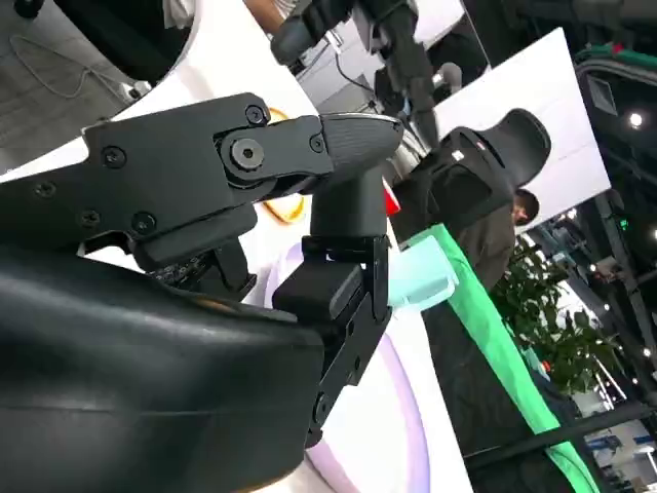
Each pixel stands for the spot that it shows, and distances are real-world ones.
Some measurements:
Operator: Based on this photo, what's the distance between the spot at pixel (410, 50) and the spot at pixel (407, 59)? Reply in plain English.
Robot: The spot at pixel (410, 50) and the spot at pixel (407, 59) are 0.7 centimetres apart.
Operator: From this vantage point, how far off is the spot at pixel (407, 59)? Reply in plain English.
Robot: Measured from the camera, the spot at pixel (407, 59) is 29.4 centimetres away.
Operator: distance from camera to the spot at pixel (410, 50)? Reply in plain English.
Robot: Measured from the camera, the spot at pixel (410, 50) is 29.4 centimetres away.
